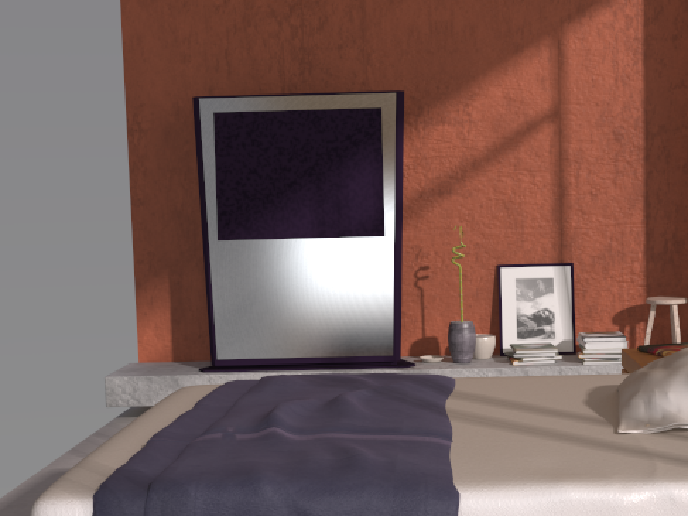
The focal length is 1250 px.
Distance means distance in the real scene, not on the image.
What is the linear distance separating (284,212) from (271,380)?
2.82 m

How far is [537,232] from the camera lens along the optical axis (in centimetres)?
758

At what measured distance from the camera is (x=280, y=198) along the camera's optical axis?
7.25m

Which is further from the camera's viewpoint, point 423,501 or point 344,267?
point 344,267

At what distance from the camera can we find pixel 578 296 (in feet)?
24.9

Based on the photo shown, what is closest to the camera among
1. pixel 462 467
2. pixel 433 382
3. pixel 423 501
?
pixel 423 501

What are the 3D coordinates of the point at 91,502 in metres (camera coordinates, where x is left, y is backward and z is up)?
(0.62, -3.08, -0.60)

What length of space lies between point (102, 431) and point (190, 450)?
372cm

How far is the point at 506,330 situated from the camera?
24.7ft

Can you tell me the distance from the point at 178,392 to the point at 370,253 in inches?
106

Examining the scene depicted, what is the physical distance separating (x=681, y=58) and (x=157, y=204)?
3.28 meters

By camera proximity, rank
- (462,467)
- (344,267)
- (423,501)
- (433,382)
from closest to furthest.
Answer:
(423,501) < (462,467) < (433,382) < (344,267)

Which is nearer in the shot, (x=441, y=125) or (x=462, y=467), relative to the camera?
(x=462, y=467)

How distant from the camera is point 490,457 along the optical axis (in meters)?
3.31

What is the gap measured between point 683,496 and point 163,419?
181 cm

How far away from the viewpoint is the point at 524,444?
3.46 metres

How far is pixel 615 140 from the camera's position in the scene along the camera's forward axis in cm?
751

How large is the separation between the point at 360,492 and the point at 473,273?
471 cm

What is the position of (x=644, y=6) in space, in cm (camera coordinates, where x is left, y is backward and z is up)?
(-179, -746, 149)

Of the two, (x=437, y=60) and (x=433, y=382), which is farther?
(x=437, y=60)

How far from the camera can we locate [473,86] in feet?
24.8

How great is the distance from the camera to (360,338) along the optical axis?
7211 millimetres

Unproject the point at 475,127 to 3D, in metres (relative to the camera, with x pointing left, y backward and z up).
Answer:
(-0.79, -7.57, 0.78)
